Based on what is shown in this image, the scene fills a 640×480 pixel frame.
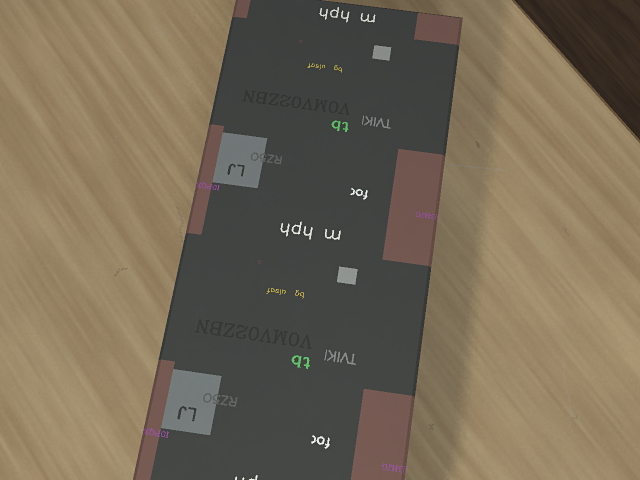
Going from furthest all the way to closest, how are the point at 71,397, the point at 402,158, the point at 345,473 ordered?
the point at 71,397 → the point at 402,158 → the point at 345,473

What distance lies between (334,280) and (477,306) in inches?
4.34

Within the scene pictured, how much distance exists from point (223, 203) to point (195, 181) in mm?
111

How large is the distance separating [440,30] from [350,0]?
0.124m

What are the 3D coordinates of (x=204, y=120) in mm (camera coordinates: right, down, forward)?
(-40, -42, 440)

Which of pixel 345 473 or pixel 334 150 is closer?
pixel 345 473

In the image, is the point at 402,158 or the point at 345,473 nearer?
the point at 345,473

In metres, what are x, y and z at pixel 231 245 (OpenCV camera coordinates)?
(-0.022, 0.001, 0.317)

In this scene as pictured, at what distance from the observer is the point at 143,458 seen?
295 mm

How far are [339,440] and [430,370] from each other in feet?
0.364

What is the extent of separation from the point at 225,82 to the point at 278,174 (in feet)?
0.102

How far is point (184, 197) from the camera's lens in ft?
1.404

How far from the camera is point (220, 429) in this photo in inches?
11.70

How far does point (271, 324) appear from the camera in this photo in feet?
1.010

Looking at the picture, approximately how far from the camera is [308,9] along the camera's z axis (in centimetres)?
34.5

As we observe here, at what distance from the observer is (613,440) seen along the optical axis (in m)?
0.393

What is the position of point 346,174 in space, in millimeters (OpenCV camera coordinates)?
(7, -17, 325)

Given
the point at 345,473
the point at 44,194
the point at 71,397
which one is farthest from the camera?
the point at 44,194

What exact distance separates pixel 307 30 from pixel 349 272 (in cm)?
7.2

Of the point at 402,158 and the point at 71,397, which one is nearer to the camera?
the point at 402,158

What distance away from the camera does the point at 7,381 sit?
0.402 m

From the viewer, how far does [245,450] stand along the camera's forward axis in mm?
295

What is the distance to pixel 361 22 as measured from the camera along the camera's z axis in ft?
1.127
